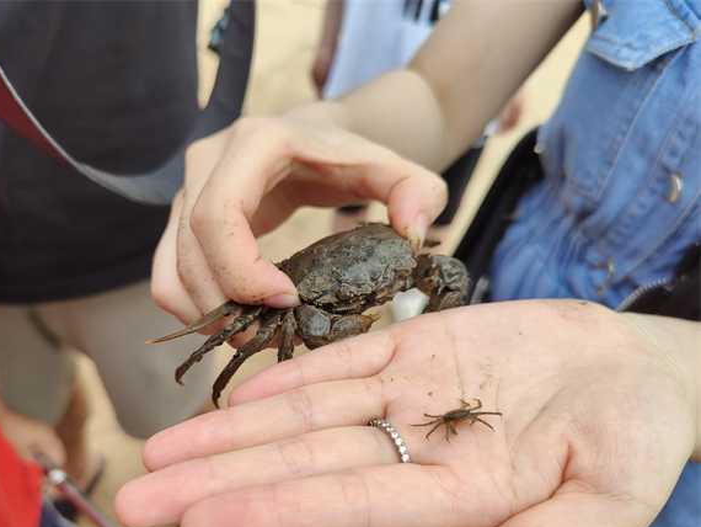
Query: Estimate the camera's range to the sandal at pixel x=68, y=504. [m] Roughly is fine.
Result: 0.74 metres
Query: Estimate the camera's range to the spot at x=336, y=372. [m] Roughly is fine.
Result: 0.39 metres
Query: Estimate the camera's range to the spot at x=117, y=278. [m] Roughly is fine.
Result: 0.53 metres
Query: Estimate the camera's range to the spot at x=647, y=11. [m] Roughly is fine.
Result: 0.40 metres
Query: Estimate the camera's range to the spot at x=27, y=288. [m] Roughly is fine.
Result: 0.51 metres
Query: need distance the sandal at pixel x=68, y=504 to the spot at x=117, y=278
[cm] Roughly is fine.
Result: 36 centimetres
